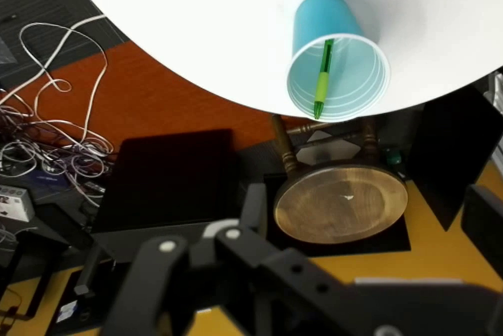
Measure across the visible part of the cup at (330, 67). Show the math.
Real span ≈ 11.5 cm
Edge pixels: (294, 19), (363, 110)
Span in the image = √((363 − 294)² + (110 − 19)²) = 114 px
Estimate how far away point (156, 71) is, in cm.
130.6
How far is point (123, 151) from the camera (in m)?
1.484
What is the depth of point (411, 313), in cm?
8.3
